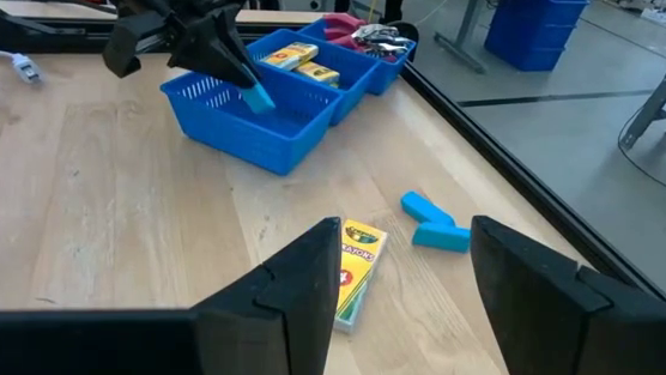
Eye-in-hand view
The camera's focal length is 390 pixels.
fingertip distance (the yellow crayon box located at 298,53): 43.3 centimeters
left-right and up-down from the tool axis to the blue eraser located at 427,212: right: 4.5 centimeters / down: 11.7 centimeters
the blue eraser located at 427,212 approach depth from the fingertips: 23.3 centimeters
